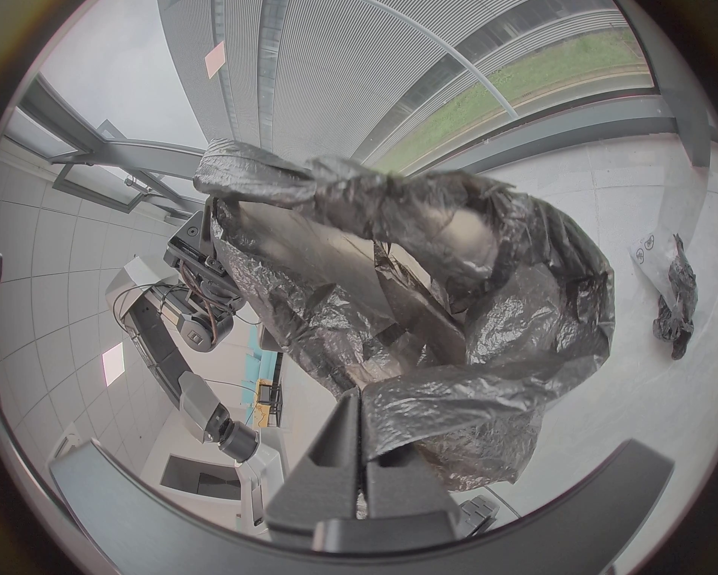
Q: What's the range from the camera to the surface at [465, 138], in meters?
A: 0.461 meters.
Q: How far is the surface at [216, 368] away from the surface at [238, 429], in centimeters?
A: 428.4 centimeters.
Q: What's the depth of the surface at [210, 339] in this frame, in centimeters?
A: 24.1 centimeters.
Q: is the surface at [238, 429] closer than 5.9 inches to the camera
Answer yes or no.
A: No.
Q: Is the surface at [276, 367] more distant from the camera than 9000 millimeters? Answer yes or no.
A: No.
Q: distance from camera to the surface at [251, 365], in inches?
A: 145.0 inches.
